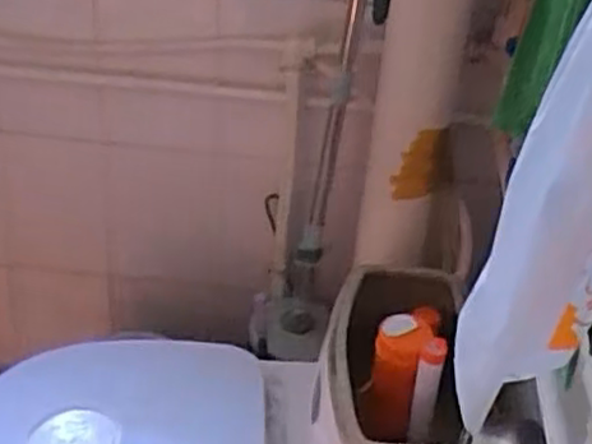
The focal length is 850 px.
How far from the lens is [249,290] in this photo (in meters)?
1.619

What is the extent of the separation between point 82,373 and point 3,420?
11.9 centimetres

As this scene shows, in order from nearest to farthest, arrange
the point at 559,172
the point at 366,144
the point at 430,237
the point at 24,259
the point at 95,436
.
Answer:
the point at 559,172
the point at 95,436
the point at 430,237
the point at 366,144
the point at 24,259

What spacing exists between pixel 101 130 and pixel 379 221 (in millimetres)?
499

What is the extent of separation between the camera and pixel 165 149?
4.800 feet

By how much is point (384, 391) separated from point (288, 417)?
0.186 meters

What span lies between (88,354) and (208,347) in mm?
183

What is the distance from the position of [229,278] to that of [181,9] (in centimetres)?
52.6

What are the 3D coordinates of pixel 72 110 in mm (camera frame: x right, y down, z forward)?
(-378, -189, 1426)

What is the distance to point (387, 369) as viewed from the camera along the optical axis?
3.530ft

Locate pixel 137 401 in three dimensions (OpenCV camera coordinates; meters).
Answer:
(-0.219, 0.247, 1.187)

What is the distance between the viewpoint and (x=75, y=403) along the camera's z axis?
1167 millimetres

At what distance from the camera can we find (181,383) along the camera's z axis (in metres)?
1.224

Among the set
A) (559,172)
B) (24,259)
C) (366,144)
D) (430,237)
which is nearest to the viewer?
(559,172)

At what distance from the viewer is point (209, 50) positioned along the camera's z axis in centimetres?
134.7

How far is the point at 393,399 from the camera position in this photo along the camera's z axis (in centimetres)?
107.2

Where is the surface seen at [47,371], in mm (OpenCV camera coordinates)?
(-352, 212, 1217)

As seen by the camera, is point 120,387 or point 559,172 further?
point 120,387

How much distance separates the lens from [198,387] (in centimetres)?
122.9

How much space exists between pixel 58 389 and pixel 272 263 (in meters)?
0.492

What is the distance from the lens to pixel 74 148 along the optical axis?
145.9 cm

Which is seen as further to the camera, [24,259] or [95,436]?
[24,259]

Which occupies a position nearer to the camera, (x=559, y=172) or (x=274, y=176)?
(x=559, y=172)
